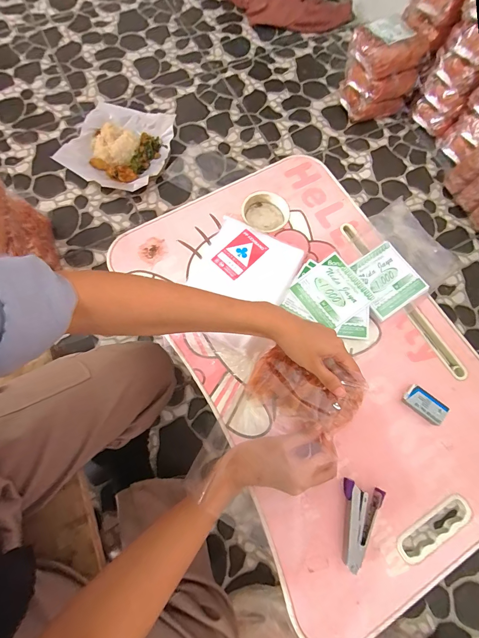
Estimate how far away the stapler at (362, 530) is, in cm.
35.9
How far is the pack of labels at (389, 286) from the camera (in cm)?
45.2
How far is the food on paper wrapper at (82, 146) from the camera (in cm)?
78.1
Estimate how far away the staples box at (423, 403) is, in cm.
40.6
